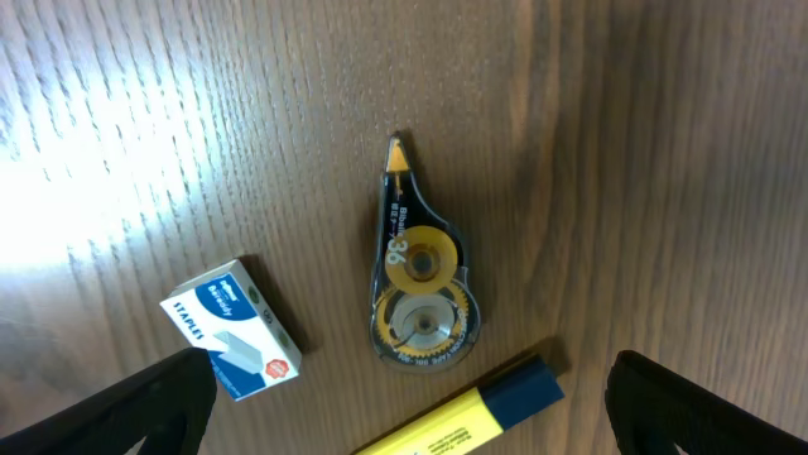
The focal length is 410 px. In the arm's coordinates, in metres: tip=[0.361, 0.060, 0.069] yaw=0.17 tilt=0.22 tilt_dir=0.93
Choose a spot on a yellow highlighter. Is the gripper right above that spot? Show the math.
Yellow highlighter: pixel (472, 418)
Where the gripper would land: (376, 261)
Offset right in the image: about 0.043 m
Offset up in the image: about -0.077 m
Image right, in the arm's axes = (cos(yaw), sin(yaw)) = (cos(0.17), sin(0.17)) = (0.986, 0.169)
Image up, in the arm's axes = (-sin(yaw), cos(yaw)) = (-0.169, 0.986)
Move = offset right * image right + offset up * image up = 0.043 * (0.986, 0.169) + (-0.077) * (-0.169, 0.986) = (0.055, -0.069) m
Target = tip + move = (0.361, 0.060) + (0.055, -0.069) = (0.416, -0.009) m
Distance to move = sqrt(0.055^2 + (-0.069)^2) = 0.088 m
Lined up (within 0.02 m)? 0.088 >= 0.02, so no
